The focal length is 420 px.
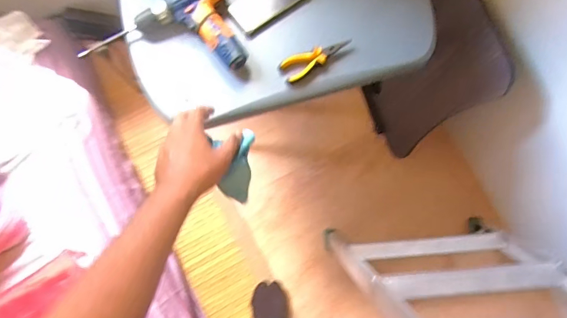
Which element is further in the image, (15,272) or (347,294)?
(347,294)

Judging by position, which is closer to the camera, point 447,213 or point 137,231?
point 137,231

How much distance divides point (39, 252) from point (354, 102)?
1.035 meters

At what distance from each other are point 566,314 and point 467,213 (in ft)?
1.249

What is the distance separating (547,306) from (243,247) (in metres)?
0.931

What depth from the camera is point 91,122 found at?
1.316 meters

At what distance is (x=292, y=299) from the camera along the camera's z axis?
137.2 centimetres

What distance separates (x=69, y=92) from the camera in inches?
53.99

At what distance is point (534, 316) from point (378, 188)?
590 millimetres

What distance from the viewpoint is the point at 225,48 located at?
2.716ft

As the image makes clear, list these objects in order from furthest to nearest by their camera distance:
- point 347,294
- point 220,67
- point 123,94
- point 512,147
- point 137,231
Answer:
point 123,94 → point 347,294 → point 512,147 → point 220,67 → point 137,231

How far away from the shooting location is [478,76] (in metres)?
1.097

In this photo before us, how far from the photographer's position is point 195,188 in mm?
546

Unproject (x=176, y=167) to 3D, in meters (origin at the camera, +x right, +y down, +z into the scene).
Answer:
(-0.136, 0.011, 0.548)

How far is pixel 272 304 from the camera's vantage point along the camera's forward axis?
4.328 feet

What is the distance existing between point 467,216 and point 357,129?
0.460 meters

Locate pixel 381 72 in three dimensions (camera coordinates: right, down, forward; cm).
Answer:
(20.5, -18.1, 86.0)

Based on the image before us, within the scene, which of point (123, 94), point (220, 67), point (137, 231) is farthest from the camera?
point (123, 94)

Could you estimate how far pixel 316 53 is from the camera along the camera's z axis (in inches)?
33.25

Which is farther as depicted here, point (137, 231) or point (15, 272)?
point (15, 272)

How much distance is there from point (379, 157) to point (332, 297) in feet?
1.587

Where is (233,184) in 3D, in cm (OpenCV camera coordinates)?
(-7.6, 3.9, 65.6)

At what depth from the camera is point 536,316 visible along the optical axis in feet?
3.955
